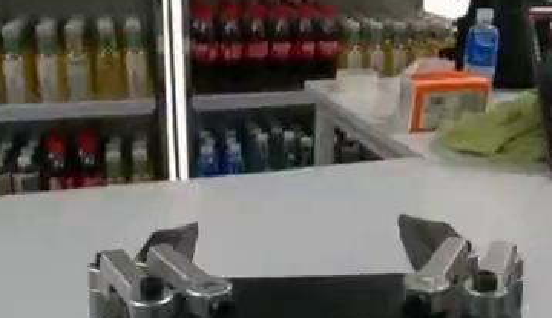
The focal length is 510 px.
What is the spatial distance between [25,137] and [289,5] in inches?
34.00

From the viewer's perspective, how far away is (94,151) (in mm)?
1380

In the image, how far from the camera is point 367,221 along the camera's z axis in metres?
0.56

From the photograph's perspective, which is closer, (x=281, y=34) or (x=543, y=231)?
(x=543, y=231)

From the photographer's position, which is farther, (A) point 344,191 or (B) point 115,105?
(B) point 115,105

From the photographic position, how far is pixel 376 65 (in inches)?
59.70

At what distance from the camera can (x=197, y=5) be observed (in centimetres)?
140.7

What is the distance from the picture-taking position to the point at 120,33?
1342 mm

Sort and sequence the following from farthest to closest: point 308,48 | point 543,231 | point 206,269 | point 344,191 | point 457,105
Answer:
1. point 308,48
2. point 457,105
3. point 344,191
4. point 543,231
5. point 206,269

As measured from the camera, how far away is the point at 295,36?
4.711ft

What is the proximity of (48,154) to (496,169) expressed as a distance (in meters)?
1.12

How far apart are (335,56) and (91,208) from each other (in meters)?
1.04

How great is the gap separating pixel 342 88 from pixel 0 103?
854 millimetres

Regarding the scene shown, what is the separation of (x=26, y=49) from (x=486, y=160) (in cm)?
112.0

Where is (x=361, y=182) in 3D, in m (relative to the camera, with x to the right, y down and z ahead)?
(0.113, 0.029, 0.673)

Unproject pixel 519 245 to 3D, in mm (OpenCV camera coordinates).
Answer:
(249, 87, 517)

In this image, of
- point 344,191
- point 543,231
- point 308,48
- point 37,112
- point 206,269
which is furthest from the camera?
point 308,48

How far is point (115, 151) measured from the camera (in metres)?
1.42

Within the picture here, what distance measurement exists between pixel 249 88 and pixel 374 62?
39.3 cm

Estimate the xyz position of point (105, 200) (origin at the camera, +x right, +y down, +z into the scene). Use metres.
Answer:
(-0.200, 0.047, 0.602)

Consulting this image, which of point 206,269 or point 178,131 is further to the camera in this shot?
point 178,131

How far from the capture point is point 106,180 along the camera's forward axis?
4.569 ft

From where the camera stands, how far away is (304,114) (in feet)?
5.57
